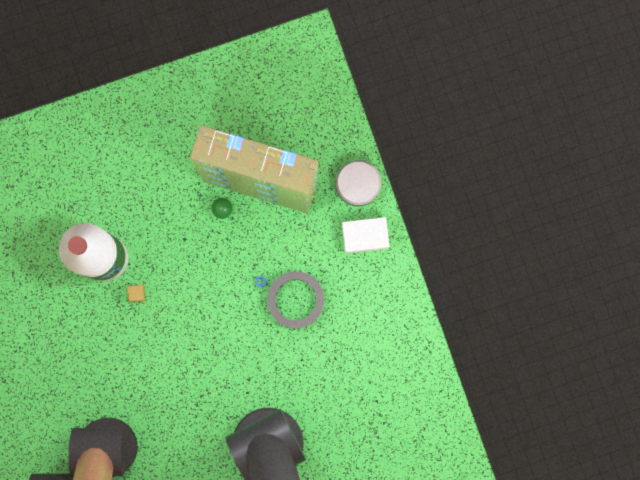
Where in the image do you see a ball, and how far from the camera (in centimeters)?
(221, 208), 250.6 centimeters

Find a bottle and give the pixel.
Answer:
(93, 252)

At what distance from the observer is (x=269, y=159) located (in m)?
2.23

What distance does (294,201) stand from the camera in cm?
240.0

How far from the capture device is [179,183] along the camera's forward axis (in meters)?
2.55

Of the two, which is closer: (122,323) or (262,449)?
(262,449)

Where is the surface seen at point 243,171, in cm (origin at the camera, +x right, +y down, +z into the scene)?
(-12.6, -11.3, 222.9)

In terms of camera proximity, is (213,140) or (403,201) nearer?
(213,140)

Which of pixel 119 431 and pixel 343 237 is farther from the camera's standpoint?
pixel 343 237

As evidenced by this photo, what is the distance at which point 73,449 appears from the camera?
2.34 m

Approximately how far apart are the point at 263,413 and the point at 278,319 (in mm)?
175

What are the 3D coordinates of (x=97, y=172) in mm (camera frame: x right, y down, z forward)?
(-420, -127, 2549)

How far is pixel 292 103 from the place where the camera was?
2.56 meters

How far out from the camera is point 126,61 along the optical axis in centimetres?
345.1

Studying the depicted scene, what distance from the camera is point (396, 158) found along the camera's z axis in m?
3.44

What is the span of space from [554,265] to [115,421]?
1378 millimetres

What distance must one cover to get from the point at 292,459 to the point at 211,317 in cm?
38.8

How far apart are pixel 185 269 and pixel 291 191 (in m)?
0.37

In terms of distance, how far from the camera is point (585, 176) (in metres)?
3.44
